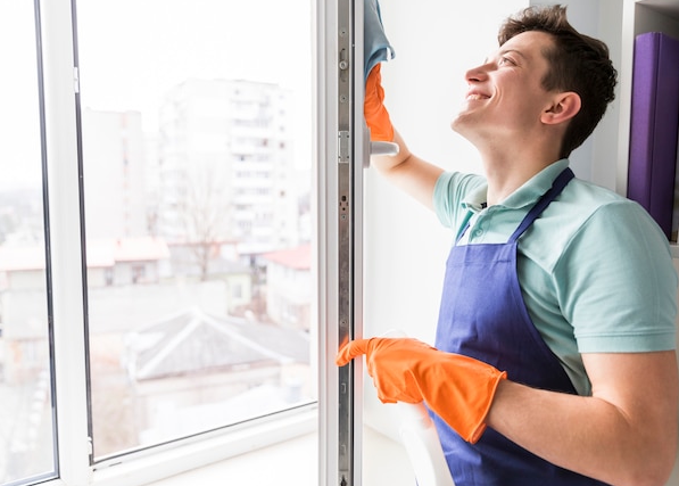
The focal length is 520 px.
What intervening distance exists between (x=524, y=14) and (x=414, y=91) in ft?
1.55

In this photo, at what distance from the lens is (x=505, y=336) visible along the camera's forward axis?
2.81 feet

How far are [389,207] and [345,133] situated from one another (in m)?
0.80

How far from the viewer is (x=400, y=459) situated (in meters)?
1.49

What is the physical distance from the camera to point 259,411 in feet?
5.32

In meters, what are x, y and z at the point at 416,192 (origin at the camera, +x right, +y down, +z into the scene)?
(0.18, -0.12, 1.23)

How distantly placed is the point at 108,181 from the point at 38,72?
0.93 ft

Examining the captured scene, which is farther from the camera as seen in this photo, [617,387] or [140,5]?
[140,5]

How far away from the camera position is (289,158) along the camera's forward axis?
1622mm

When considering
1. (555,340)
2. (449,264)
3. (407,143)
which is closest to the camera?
(555,340)

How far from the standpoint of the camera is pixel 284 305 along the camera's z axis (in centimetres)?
166

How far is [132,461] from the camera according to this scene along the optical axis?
1366 mm

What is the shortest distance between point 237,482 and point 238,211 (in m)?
0.74

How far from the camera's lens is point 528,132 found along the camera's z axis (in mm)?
938

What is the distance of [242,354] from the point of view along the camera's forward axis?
62.2 inches

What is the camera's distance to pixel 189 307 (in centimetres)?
145

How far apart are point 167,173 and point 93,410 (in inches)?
24.9

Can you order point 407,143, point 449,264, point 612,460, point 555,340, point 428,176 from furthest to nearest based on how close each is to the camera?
1. point 407,143
2. point 428,176
3. point 449,264
4. point 555,340
5. point 612,460

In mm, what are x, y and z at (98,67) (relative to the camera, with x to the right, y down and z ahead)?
(-580, -421, 1238)

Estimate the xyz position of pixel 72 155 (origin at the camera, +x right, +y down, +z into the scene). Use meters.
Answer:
(-0.61, -0.20, 1.18)

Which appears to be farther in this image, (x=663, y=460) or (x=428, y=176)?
(x=428, y=176)

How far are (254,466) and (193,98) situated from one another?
3.38 ft

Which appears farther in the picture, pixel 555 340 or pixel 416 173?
pixel 416 173
